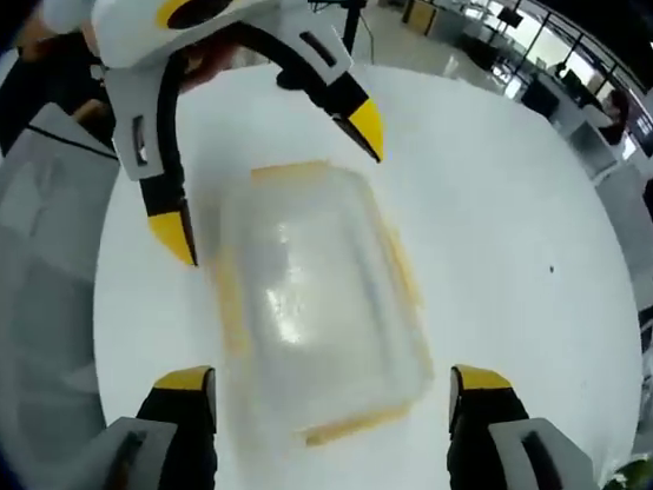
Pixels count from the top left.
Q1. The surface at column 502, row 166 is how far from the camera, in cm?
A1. About 33.5 cm from the camera.

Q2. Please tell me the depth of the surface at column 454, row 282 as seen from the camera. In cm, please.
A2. It's 23.1 cm away.

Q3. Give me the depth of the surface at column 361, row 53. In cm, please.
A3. Roughly 209.8 cm from the viewpoint.

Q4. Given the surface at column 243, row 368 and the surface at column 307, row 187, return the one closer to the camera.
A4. The surface at column 243, row 368, it seems.

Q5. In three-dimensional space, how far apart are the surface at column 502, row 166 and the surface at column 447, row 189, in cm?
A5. 16.9 cm or so.

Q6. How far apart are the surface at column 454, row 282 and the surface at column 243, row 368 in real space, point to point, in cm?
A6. Roughly 21.5 cm.

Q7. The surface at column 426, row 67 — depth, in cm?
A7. 224.8 cm from the camera.

